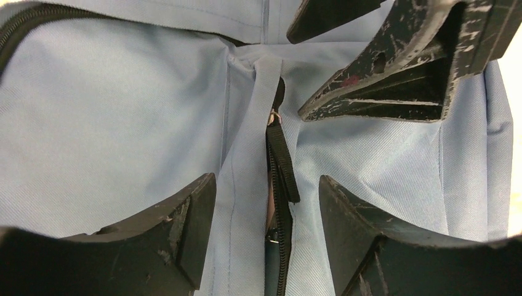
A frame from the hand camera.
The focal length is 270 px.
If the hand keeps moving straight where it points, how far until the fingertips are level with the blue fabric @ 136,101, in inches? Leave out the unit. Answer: 3.2
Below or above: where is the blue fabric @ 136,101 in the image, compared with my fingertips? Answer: above
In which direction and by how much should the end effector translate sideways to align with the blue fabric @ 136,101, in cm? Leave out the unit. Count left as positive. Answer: 10.2
